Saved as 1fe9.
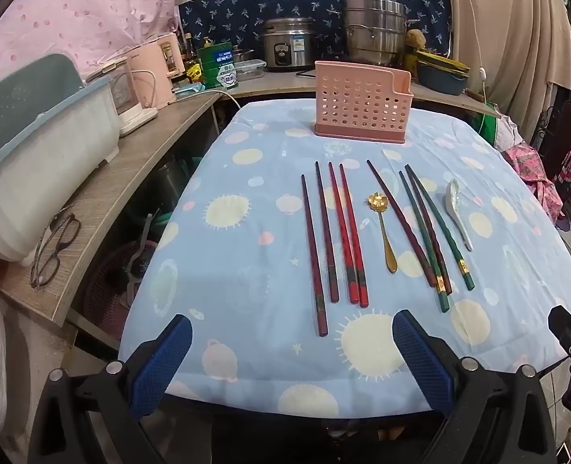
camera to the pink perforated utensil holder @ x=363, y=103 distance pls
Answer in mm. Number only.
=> 384
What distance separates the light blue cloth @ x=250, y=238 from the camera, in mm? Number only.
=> 283
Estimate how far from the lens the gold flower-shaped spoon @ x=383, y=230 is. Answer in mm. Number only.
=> 277
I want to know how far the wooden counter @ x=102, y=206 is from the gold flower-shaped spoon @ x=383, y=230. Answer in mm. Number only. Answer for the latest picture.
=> 393
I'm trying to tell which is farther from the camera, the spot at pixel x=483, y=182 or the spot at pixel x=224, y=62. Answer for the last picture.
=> spot at pixel x=224, y=62
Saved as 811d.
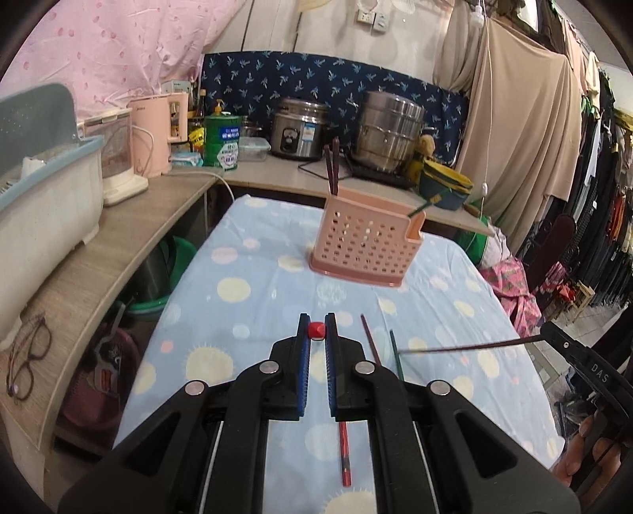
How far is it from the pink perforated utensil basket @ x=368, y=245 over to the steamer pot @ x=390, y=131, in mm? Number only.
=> 629
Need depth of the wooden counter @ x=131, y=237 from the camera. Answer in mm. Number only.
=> 340
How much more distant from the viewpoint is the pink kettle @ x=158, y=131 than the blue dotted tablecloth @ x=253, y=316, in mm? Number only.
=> 171
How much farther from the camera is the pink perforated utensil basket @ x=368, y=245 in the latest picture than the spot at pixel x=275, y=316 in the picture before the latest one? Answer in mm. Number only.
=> 187
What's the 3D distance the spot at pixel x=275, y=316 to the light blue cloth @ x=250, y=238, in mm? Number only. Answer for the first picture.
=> 102
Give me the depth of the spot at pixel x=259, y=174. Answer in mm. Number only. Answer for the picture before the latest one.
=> 371
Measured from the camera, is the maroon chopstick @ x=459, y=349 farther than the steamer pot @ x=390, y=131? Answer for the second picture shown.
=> No
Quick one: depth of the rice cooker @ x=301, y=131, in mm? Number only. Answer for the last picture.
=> 875
